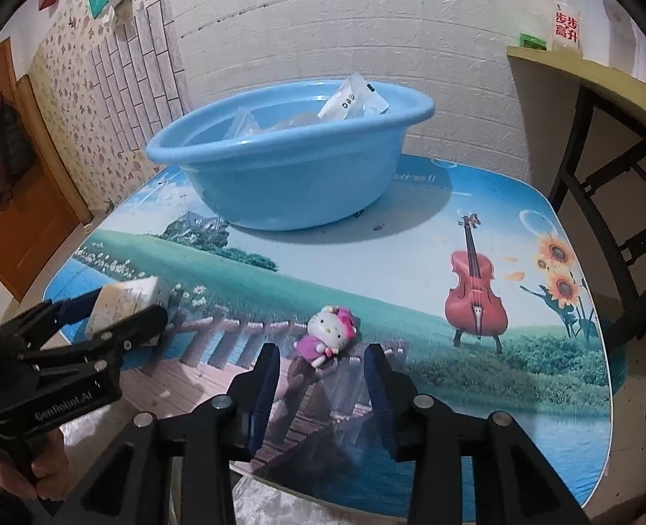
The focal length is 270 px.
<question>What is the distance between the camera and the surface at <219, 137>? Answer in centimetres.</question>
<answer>It's about 27.8 centimetres away.</answer>
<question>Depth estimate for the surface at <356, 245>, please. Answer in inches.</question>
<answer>Around 8.1 inches.</answer>
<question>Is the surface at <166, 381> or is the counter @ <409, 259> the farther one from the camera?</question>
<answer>The counter @ <409, 259>.</answer>
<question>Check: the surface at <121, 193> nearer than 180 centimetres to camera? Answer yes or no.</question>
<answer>Yes.</answer>
